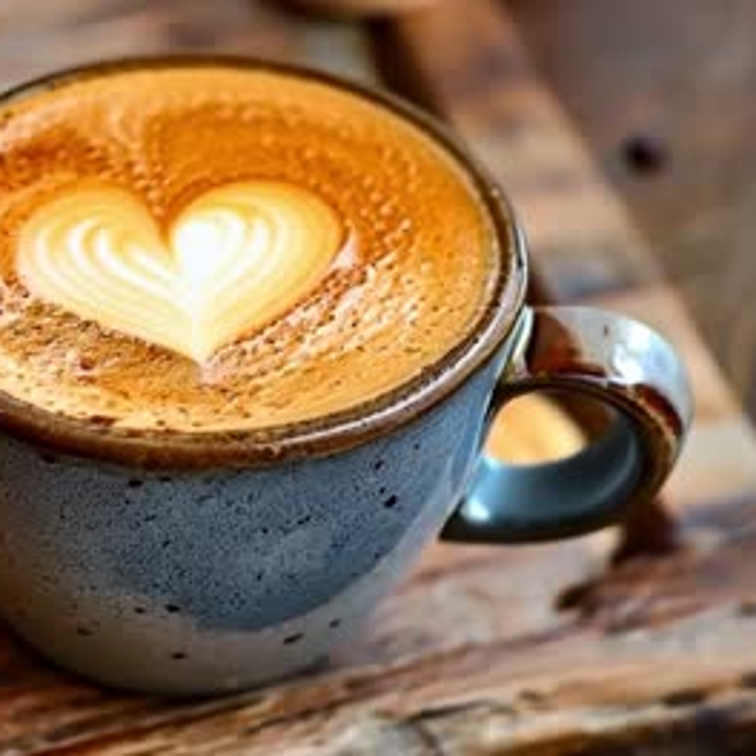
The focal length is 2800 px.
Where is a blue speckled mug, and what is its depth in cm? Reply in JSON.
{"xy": [270, 493], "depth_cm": 36.7}
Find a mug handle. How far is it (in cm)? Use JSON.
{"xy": [602, 462], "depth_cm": 41.6}
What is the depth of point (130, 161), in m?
0.413
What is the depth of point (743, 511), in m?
0.444
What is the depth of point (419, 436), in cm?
37.2
